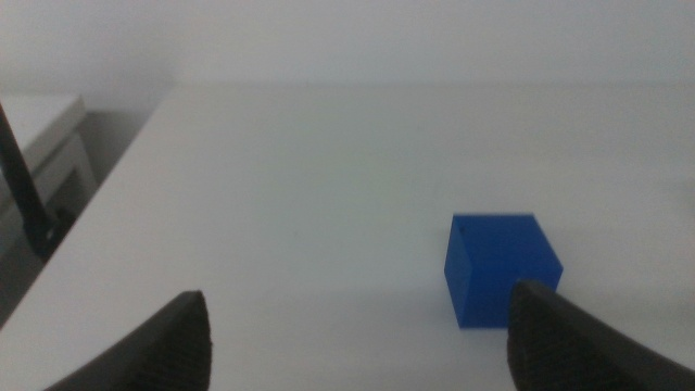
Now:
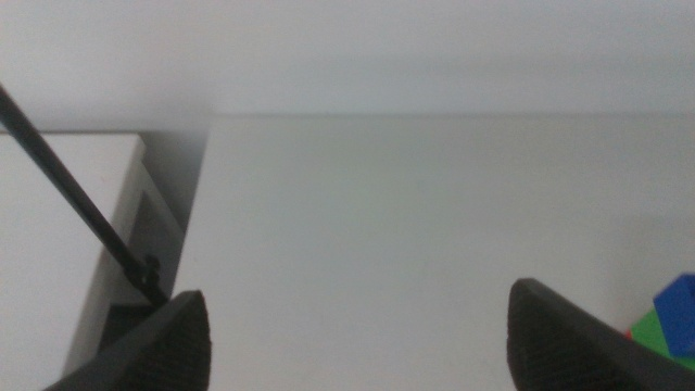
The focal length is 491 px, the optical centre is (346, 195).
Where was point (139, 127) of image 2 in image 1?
[84, 102]
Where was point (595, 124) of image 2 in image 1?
[603, 91]
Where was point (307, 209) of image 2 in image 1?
[275, 146]
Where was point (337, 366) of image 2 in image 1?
[307, 282]
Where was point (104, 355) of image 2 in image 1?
on the gripper
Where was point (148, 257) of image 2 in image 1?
[61, 212]
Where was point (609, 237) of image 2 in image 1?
[653, 165]
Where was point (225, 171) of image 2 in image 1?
[177, 120]
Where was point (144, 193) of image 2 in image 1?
[75, 168]
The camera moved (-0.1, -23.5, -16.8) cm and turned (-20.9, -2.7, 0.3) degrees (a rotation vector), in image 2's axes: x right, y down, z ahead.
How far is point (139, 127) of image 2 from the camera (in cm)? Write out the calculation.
Same point in image 1: (84, 102)
Lens distortion: small
Corrected for the turn = (84, 102) rotated by (20.9, 2.7, -0.3) degrees = (76, -100)
Disparity in y = -100 - 127 = -227 px
Pixels from centre = -100 - 195 = -295 px
Depth = (focal length * move down - pixels from centre * move ahead) / disparity = (491 * (-23.5) - (-295) * (-16.8)) / (-227) = (-11538.5 - 4956) / (-227) = -16494.5 / (-227) = 72.7 cm
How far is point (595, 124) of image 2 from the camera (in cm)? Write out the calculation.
Same point in image 1: (603, 91)
Lens distortion: small
Corrected for the turn = (603, 91) rotated by (20.9, 2.7, -0.3) degrees = (679, -131)
Disparity in y = -131 - 124 = -255 px
Pixels from centre = -131 - 195 = -326 px
Depth = (focal length * move down - pixels from centre * move ahead) / disparity = (491 * (-23.5) - (-326) * (-16.8)) / (-255) = (-11538.5 - 5476.8) / (-255) = -17015.3 / (-255) = 66.7 cm
